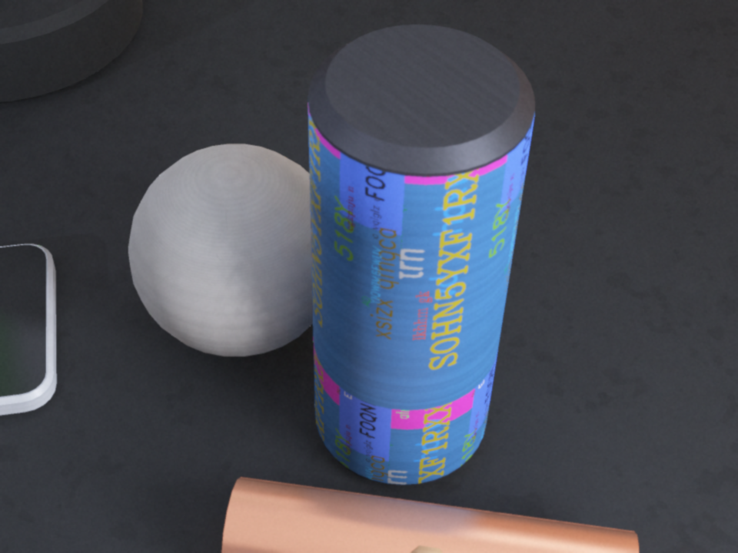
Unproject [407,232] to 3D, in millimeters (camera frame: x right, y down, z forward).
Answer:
(9, -10, 278)

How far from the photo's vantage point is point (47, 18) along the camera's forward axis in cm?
45.8

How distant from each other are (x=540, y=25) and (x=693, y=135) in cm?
8.8

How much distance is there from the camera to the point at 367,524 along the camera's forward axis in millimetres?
323

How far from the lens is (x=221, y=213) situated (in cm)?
34.8

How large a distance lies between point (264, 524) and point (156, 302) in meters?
0.078

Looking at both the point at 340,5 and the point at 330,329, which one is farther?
the point at 340,5

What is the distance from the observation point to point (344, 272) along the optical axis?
298mm

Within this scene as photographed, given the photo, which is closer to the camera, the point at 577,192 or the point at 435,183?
the point at 435,183

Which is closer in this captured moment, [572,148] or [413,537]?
[413,537]

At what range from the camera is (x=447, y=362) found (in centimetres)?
31.7

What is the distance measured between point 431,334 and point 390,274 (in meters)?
0.024

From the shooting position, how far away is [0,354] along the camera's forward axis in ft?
1.255

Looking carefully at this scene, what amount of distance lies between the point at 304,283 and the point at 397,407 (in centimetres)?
5.2

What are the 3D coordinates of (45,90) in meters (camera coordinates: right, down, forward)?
(-0.127, -0.073, 0.475)

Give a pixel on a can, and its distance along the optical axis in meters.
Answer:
(412, 243), 0.281 meters

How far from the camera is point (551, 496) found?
361mm

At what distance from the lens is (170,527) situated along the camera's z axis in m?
0.351
